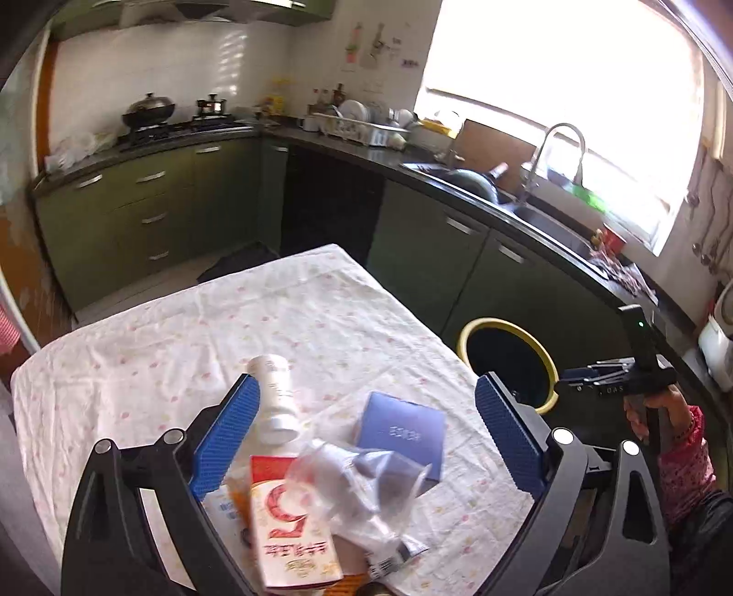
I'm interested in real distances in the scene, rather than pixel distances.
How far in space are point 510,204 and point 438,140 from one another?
55.3 cm

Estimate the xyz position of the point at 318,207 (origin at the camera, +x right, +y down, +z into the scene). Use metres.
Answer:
(-0.207, -0.429, 1.220)

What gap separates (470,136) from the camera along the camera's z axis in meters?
1.120

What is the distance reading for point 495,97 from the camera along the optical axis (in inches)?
39.50

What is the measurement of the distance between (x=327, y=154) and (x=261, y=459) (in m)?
1.136

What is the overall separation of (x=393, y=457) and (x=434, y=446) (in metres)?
0.050

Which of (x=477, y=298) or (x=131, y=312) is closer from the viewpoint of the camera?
(x=131, y=312)

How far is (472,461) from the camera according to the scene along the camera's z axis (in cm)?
28.1

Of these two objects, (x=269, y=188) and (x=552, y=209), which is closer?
(x=552, y=209)

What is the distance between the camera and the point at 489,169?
1.086m

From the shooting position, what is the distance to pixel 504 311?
82.0 centimetres

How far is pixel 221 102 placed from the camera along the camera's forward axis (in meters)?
1.173

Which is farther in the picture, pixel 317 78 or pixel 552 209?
pixel 317 78

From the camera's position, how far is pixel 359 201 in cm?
105.1

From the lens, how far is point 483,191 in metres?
0.915

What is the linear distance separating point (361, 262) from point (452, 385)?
0.865 m

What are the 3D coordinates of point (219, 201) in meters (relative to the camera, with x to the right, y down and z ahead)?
(-0.804, -0.555, 1.348)

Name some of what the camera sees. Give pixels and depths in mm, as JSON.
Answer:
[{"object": "bench", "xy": [137, 348], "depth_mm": 281}, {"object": "yellow-rimmed bin", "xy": [509, 361], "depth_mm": 568}]
